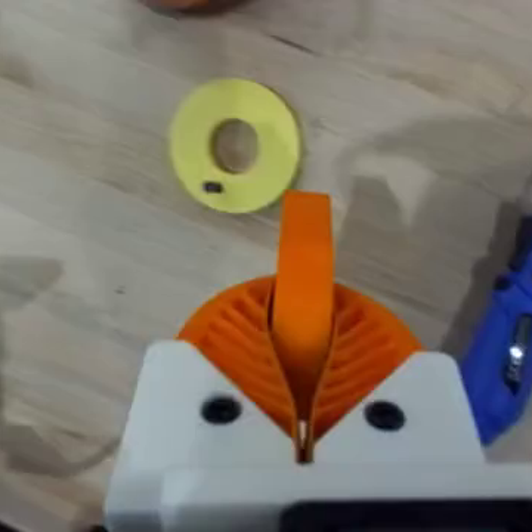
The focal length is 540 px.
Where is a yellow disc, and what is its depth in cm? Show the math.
Position in the image: (225, 101)
Edge pixels: (235, 80), (235, 212)
Size in pixels = 212 − 80 = 132 px
Actual size ≈ 8.7 cm
Distance from the camera = focal length × actual size / size in pixels = 540 × 8.7 / 132 = 35.6 cm
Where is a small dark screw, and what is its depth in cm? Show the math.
Position in the image: (222, 408)
Edge pixels: (201, 410), (241, 410)
Size in pixels = 241 − 201 = 40 px
Actual size ≈ 1.0 cm
Distance from the camera = focal length × actual size / size in pixels = 540 × 1.0 / 40 = 13.5 cm
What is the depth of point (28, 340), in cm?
43.5
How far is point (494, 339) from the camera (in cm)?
33.8
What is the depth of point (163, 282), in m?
0.407
